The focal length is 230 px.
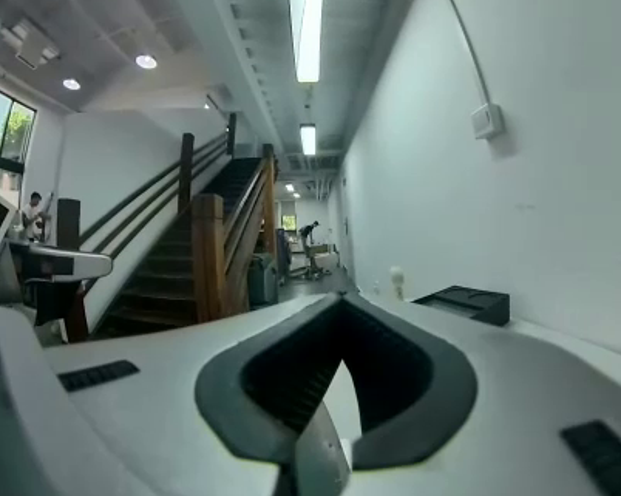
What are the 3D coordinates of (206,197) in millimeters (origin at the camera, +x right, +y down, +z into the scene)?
(-679, -302, 1449)

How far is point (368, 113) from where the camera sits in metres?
1.922

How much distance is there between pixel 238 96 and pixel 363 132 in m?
1.391

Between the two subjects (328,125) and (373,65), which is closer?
(373,65)

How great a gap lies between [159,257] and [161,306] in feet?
2.498

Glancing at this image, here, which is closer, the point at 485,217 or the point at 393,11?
the point at 485,217

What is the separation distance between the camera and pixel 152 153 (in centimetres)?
285.4

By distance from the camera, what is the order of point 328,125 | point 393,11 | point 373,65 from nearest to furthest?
point 393,11, point 373,65, point 328,125

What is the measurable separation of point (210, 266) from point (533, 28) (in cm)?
181.2

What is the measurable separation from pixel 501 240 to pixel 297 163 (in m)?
4.375

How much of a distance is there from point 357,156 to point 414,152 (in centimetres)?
171.9

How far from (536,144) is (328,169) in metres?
4.418

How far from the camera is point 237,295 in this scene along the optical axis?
7.606 ft

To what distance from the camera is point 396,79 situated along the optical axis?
1.121 metres

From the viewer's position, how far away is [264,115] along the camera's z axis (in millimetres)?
2551

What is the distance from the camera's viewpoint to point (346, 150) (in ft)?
11.610

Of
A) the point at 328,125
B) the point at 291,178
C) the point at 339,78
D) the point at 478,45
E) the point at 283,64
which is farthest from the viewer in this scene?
the point at 291,178

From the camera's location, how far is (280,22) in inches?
48.60

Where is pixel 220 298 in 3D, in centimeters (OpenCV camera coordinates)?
(-57.3, 33.7, 151.6)

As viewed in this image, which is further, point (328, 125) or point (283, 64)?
point (328, 125)

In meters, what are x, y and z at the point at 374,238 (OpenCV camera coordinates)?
(0.637, -0.079, 2.298)

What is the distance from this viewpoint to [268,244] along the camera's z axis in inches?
144.41

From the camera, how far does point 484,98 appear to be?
0.479 m
